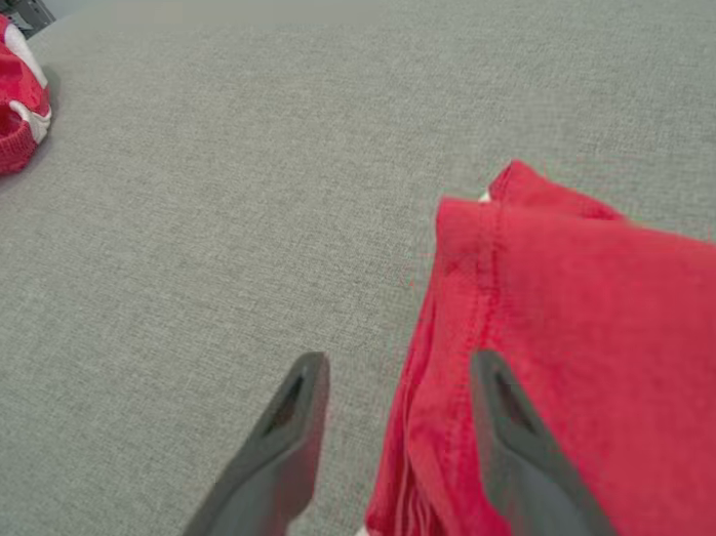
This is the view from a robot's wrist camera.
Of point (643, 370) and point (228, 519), point (228, 519) is higher.
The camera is 16.8cm above the tabletop.
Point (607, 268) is 5.1cm above the tabletop.
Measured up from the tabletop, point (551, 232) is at 5.2cm.
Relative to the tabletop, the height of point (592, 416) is 3.6cm.
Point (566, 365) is 3.9cm above the tabletop.
